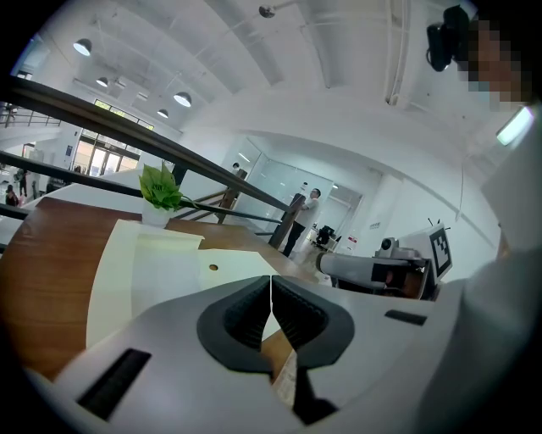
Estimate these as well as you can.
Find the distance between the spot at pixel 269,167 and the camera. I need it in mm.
Estimated at 4389mm.
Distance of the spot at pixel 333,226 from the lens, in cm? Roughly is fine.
Around 414cm.
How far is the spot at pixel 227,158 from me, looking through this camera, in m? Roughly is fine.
It's roughly 3.27m from the lens.
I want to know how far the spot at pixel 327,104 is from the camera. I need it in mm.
About 1862mm.
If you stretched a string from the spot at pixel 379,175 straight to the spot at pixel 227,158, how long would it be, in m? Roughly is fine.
They're about 4.24m apart.
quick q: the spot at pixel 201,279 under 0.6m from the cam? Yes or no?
Yes
